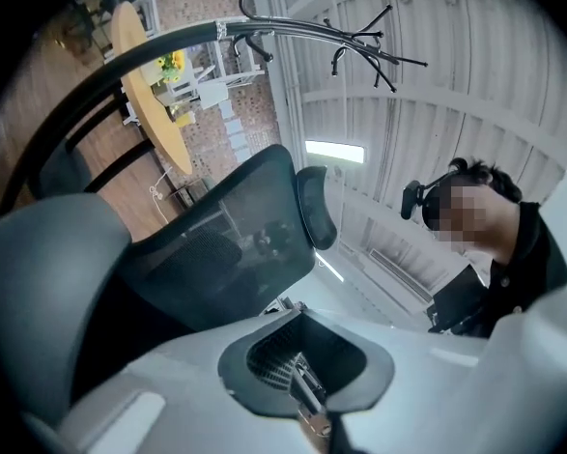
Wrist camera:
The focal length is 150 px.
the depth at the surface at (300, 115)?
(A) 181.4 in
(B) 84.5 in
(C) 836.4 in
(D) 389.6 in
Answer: B
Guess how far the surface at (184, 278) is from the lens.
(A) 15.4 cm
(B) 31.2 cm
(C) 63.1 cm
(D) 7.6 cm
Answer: B
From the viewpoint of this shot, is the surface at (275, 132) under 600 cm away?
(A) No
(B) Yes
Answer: B
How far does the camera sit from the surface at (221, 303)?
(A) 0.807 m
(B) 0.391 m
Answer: B
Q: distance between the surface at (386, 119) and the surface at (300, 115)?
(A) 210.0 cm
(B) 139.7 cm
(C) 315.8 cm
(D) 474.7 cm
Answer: B
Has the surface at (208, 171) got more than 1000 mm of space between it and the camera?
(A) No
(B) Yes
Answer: B
